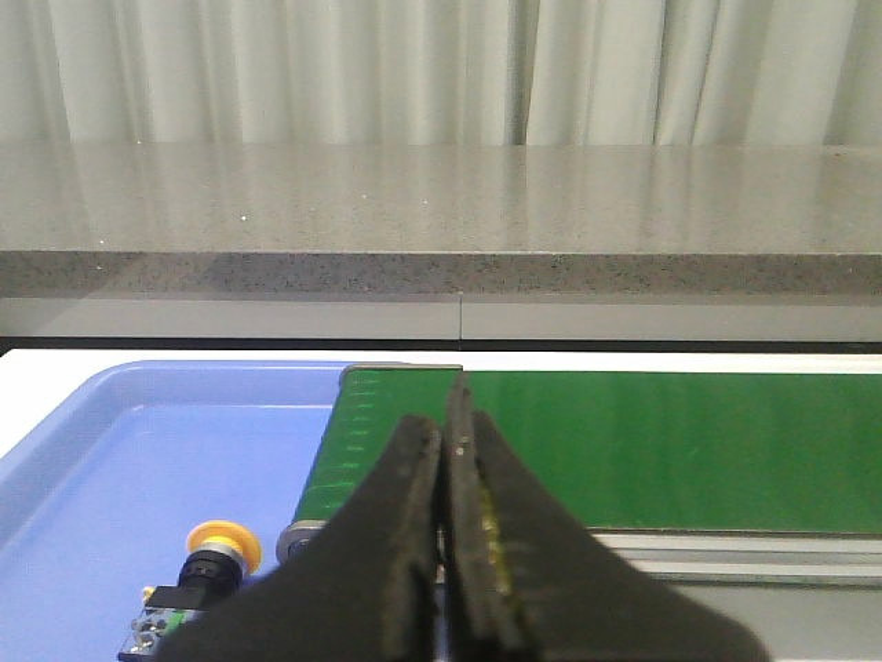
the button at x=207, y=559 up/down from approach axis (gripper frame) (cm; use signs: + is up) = -16.1
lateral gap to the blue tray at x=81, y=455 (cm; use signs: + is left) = +23.3
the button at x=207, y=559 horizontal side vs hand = left
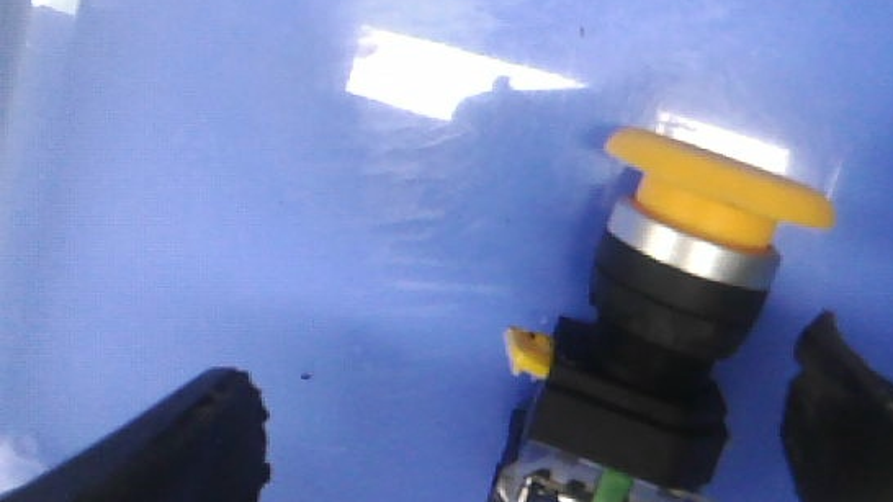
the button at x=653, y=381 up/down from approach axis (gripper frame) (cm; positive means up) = +0.1
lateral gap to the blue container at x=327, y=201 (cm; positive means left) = +3.8
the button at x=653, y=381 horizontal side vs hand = right
